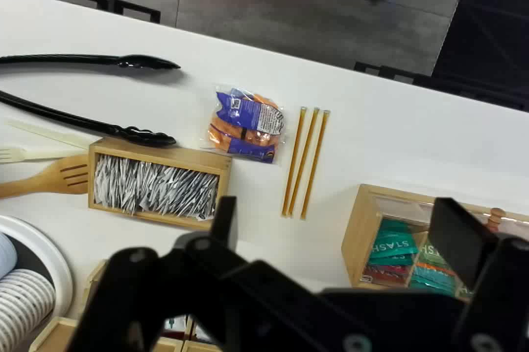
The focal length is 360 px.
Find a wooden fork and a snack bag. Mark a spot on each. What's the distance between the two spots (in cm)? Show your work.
Wooden fork: at (63, 177), depth ≈ 52.2 cm
Snack bag: at (246, 126), depth ≈ 46.4 cm
Difference across the image ≈ 27.6 cm
Depth difference = 52.2 - 46.4 = 5.8 cm
Distance = √(difference across the image² + depth difference²) = √(27.6² + 5.8²) = 28.2 cm
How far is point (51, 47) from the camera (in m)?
0.467
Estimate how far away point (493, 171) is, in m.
0.498
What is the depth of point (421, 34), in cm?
119.0
